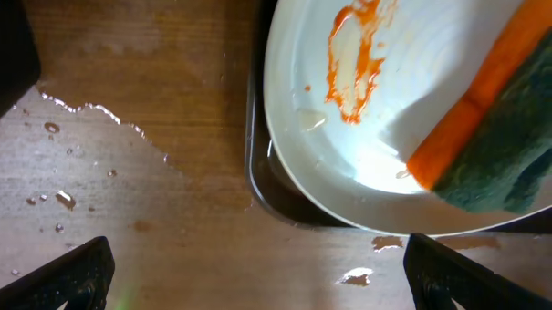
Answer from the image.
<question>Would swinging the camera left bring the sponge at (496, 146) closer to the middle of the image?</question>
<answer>no</answer>
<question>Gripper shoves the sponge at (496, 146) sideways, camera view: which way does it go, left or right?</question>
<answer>right</answer>
